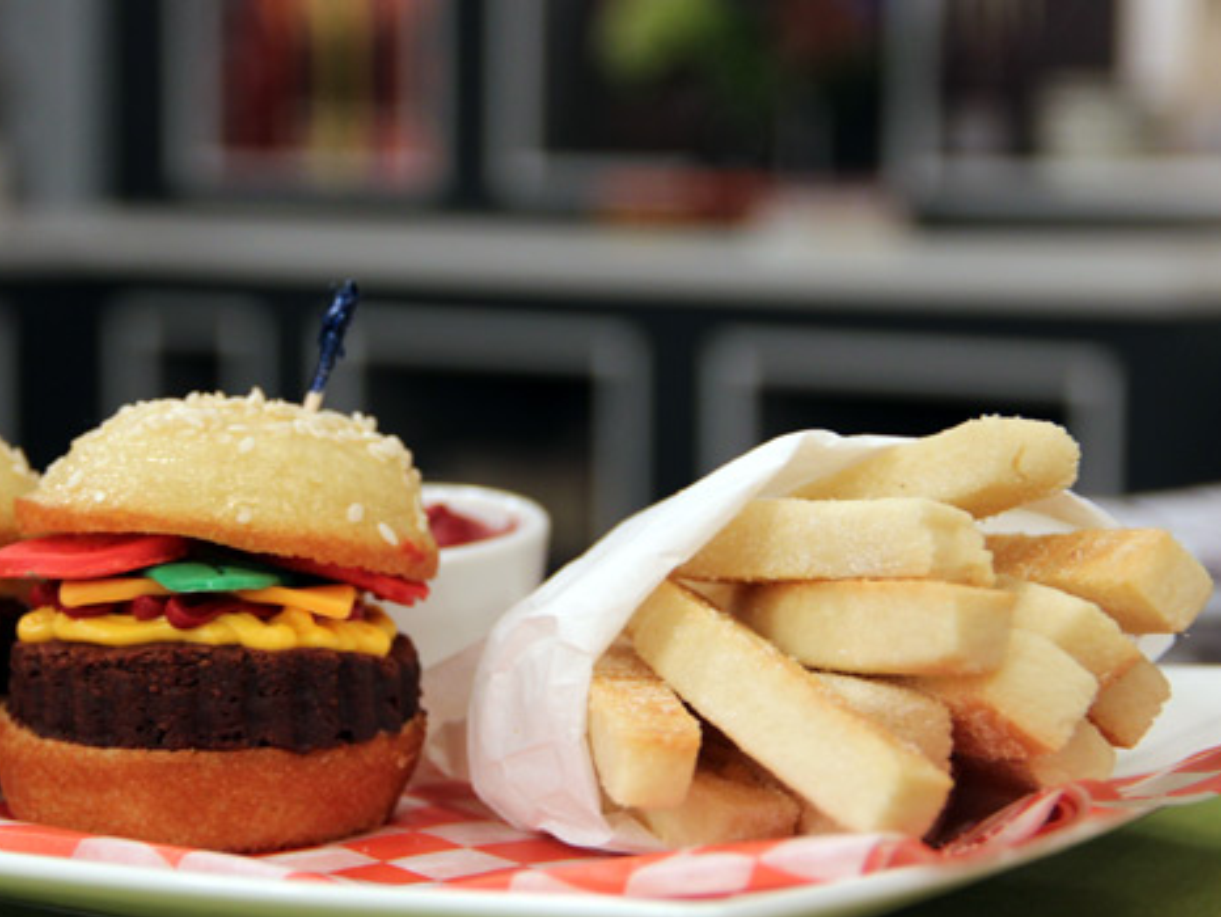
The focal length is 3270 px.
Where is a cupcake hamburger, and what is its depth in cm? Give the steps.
Pixel: (216, 630)
Edge pixels: (132, 834), (310, 410)
Size in pixels = sqrt((310 - 132)**2 + (834 - 410)**2) = 460 px
True size ~ 7.3 cm
Distance = focal length * true size / size in pixels = 3270 * 7.3 / 460 = 51.9 cm
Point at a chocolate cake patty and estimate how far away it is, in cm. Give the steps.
Pixel: (213, 695)
Edge pixels: (9, 695), (417, 695)
Size in pixels = 417 - 9 = 408 px
True size ~ 6.5 cm
Distance = focal length * true size / size in pixels = 3270 * 6.5 / 408 = 52.1 cm
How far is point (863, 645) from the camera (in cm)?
47.7
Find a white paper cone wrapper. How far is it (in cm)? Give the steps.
Pixel: (582, 624)
Edge pixels: (441, 766), (897, 441)
Size in pixels = sqrt((897 - 441)**2 + (766 - 441)**2) = 560 px
True size ~ 8.7 cm
Distance = focal length * true size / size in pixels = 3270 * 8.7 / 560 = 50.8 cm
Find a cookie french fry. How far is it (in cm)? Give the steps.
Pixel: (787, 716)
Edge pixels: (640, 609), (931, 823)
Size in pixels = sqrt((931 - 640)**2 + (823 - 609)**2) = 361 px
True size ~ 5.2 cm
Distance = focal length * true size / size in pixels = 3270 * 5.2 / 361 = 47.1 cm
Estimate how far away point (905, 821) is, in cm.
45.4
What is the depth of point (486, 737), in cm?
52.2
